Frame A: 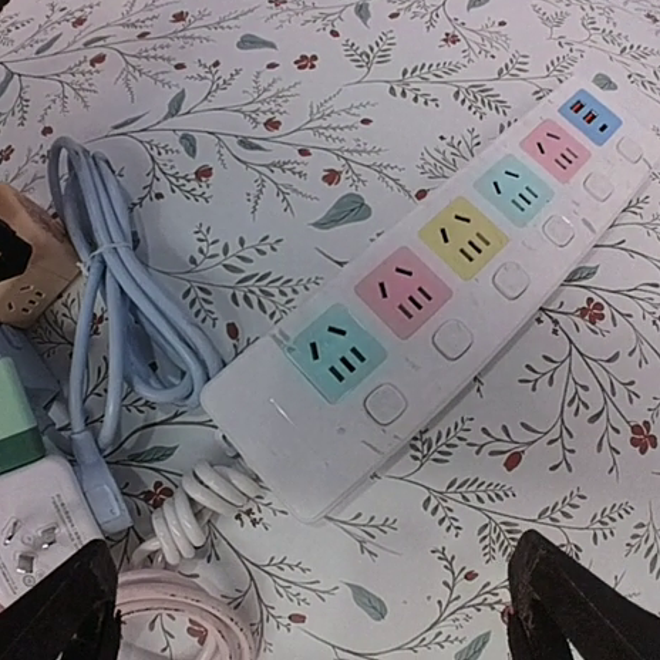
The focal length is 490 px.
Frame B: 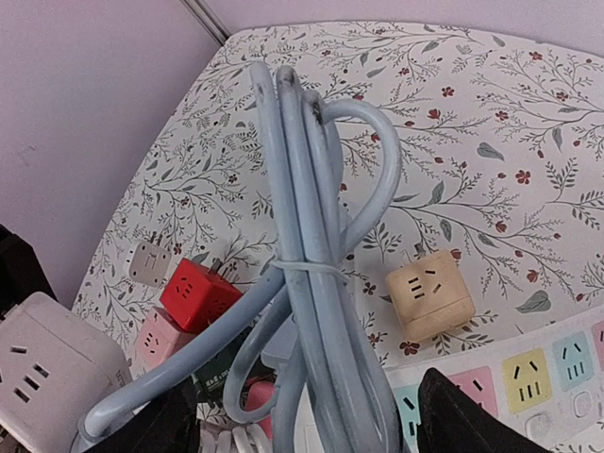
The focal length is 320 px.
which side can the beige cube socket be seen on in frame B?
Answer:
Right.
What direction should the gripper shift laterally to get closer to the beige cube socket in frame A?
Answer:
Left.
